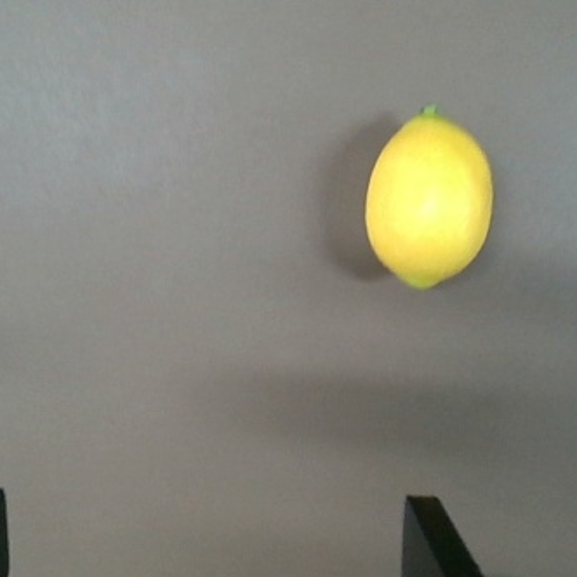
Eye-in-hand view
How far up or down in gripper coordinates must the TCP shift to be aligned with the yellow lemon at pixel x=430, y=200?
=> 83 mm up
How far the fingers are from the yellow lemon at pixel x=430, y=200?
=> approx 225 mm
